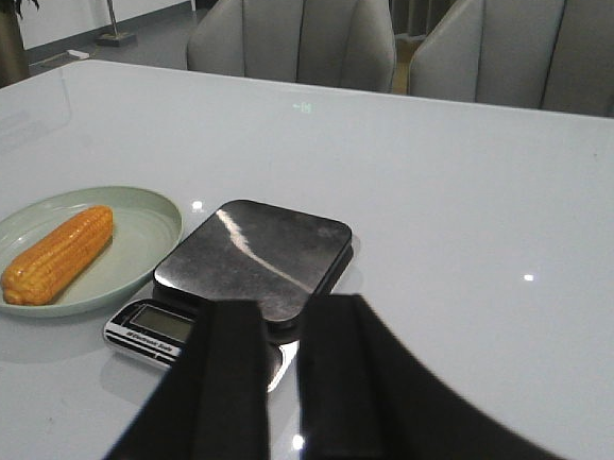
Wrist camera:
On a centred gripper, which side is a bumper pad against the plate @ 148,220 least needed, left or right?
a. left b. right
b. right

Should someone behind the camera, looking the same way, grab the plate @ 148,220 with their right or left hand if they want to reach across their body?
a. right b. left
a. right

